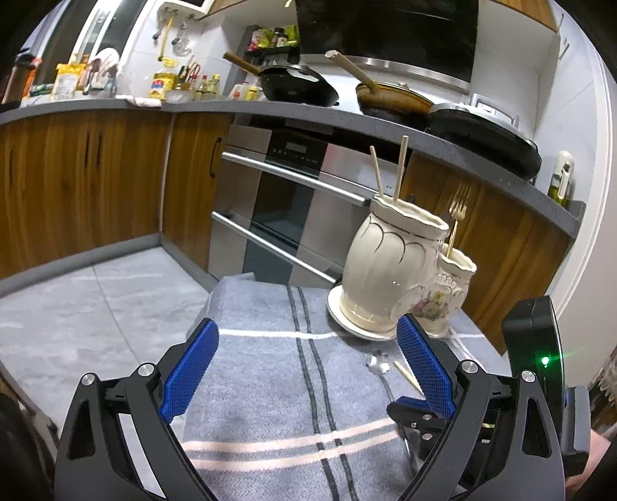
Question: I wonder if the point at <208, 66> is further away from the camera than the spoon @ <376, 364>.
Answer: yes

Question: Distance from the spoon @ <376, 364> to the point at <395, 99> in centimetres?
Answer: 69.9 cm

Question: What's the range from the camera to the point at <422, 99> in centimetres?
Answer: 54.6 cm

